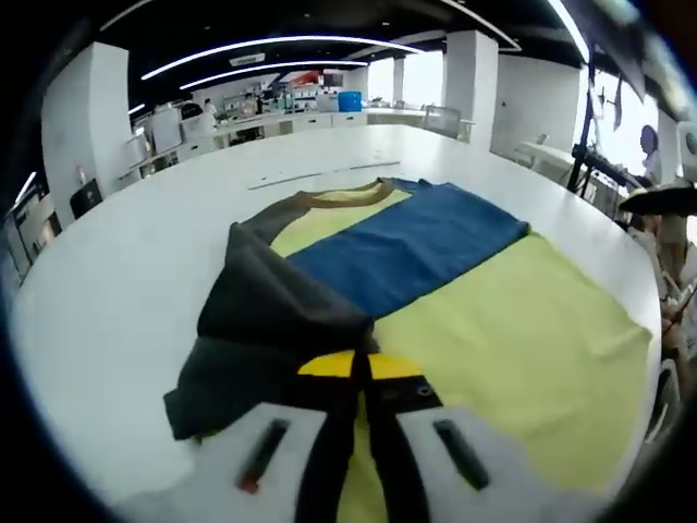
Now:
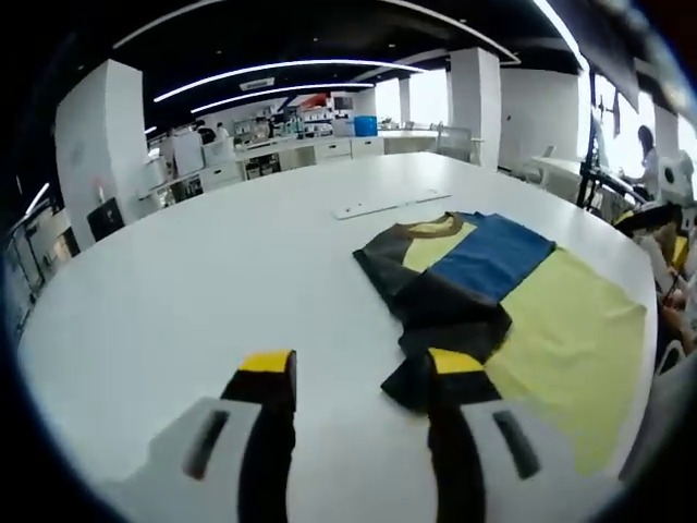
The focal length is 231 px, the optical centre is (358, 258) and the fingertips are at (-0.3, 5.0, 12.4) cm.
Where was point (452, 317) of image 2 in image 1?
[261, 333]
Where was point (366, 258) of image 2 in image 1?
[232, 233]
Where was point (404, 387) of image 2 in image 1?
[179, 415]
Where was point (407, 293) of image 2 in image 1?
[218, 284]
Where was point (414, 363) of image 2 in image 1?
[194, 384]
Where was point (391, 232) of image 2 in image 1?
[287, 201]
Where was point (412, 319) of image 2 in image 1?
[205, 323]
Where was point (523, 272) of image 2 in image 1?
[460, 266]
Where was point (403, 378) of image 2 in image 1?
[179, 403]
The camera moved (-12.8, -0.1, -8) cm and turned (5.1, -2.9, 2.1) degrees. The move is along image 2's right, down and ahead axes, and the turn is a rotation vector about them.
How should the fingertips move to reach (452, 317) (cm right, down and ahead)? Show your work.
Match in image 1: (261, 333)
Lens distortion: too large to triangulate
Estimated depth ≈ 19.3 cm
Right of the camera ≈ 8.6 cm
Down from the camera ≈ 5.4 cm
Offset = (right, down, depth) - fingertips = (8.6, 5.4, 19.3) - (-0.3, 5.0, 12.4) = (8.9, 0.4, 6.9) cm
Between the fingers? no
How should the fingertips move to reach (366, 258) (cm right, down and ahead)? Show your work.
Match in image 1: (232, 233)
Lens distortion: too large to triangulate
Estimated depth ≈ 30.5 cm
Right of the camera = (x - centre x) * depth / focal length = (366 - 358) * 30.5 / 231 = 1.1 cm
Down from the camera = (y - centre y) * depth / focal length = (258 - 258) * 30.5 / 231 = 0.0 cm
Offset = (right, down, depth) - fingertips = (1.1, 0.0, 30.5) - (-0.3, 5.0, 12.4) = (1.4, -5.0, 18.1) cm
Between the fingers? no
